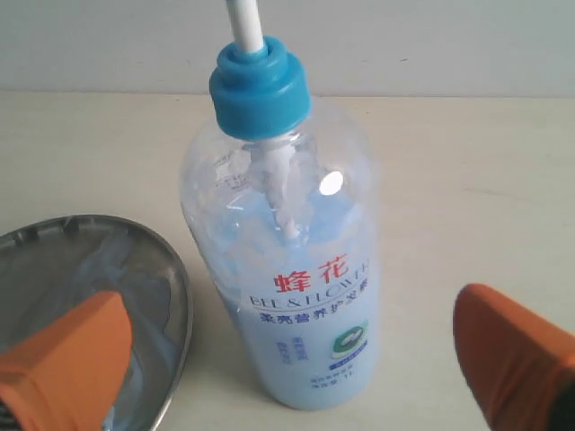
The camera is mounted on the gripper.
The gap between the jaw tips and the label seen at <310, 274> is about 2.2 inches.
